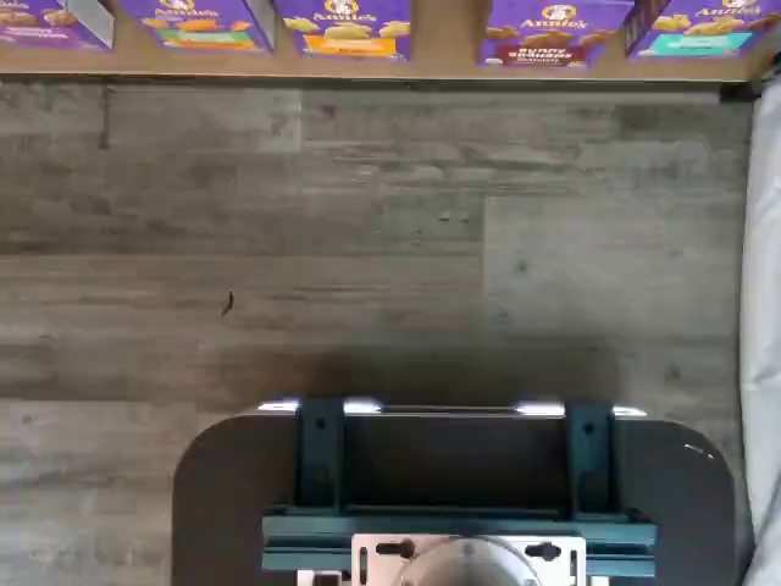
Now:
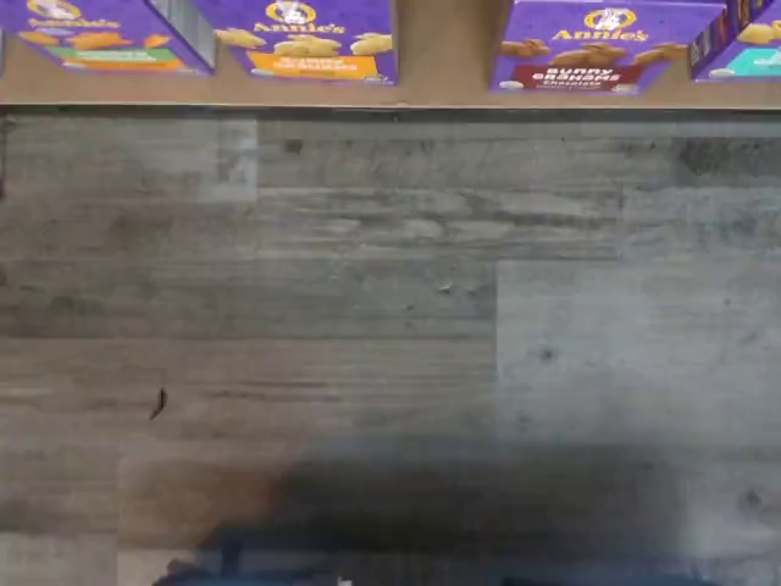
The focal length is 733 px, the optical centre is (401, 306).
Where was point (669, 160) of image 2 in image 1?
[613, 121]
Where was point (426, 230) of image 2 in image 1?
[430, 173]
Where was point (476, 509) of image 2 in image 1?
[467, 383]
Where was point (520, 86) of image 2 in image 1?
[500, 62]
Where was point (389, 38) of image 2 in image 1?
[408, 25]
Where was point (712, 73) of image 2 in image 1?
[640, 53]
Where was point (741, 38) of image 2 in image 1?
[655, 26]
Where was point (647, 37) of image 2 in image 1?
[586, 25]
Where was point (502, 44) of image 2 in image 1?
[486, 30]
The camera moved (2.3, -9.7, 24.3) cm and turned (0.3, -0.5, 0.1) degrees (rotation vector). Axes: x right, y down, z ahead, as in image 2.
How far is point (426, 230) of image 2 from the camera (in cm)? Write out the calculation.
Same point in image 1: (430, 173)
Lens distortion: small
With the camera's turn undone = (430, 173) rotated by (-0.3, 0.5, -0.1) degrees = (436, 177)
Disparity in y = 177 - 230 = -53 px
Pixels from centre = 177 - 306 = -129 px
Depth = (focal length * move down - pixels from centre * move ahead) / disparity = (733 * (-9.7) - (-129) * 24.3) / (-53) = (-7110.1 - (-3134.7)) / (-53) = -3975.4 / (-53) = 75.0 cm
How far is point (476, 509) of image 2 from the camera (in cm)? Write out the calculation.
Same point in image 1: (467, 383)
Lens distortion: small
With the camera's turn undone = (467, 383) rotated by (-0.3, 0.5, -0.1) degrees = (474, 387)
Disparity in y = 387 - 509 = -122 px
Pixels from centre = 387 - 306 = 81 px
Depth = (focal length * move down - pixels from centre * move ahead) / disparity = (733 * (-9.7) - 81 * 24.3) / (-122) = (-7110.1 - 1968.3) / (-122) = -9078.4 / (-122) = 74.4 cm
